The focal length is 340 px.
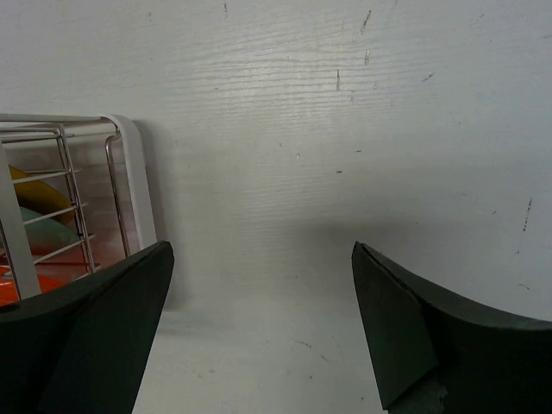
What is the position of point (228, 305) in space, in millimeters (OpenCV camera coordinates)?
(-44, 88, 317)

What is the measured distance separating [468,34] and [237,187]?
202mm

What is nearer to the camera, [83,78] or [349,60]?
[349,60]

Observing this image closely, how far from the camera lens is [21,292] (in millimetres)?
170

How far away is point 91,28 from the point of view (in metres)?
0.278

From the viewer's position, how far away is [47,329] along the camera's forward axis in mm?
68

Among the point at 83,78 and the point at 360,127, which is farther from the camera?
the point at 83,78

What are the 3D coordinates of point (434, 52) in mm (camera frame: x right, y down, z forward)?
(111, -112, 235)

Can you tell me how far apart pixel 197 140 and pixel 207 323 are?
0.174 m

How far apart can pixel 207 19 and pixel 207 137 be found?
0.090 m

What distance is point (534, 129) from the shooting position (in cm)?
23.4

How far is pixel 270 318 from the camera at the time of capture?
0.312 m

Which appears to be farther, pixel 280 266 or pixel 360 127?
pixel 280 266

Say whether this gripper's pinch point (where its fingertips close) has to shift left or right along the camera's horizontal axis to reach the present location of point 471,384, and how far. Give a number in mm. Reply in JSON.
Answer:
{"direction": "right", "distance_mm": 43}

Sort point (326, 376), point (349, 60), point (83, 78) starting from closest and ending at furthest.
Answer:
point (349, 60)
point (83, 78)
point (326, 376)

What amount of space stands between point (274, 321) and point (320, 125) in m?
0.179

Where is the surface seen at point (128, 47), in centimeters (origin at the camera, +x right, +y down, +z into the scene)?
(-12.1, -13.6, 27.6)

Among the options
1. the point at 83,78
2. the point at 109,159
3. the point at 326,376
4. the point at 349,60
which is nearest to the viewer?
the point at 349,60

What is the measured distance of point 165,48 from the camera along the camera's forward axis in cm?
27.0

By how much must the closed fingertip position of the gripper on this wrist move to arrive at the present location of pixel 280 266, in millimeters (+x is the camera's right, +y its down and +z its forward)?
(10, 31, 148)

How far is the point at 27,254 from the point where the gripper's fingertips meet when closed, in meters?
0.126

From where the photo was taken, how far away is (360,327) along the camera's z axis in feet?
0.974

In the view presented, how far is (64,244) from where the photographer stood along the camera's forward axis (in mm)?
228

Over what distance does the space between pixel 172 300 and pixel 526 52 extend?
0.348 meters

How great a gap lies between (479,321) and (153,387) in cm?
37.9

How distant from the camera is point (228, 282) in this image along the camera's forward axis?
12.26 inches

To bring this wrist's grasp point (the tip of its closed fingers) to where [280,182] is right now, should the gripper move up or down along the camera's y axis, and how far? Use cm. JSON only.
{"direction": "up", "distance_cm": 4.1}
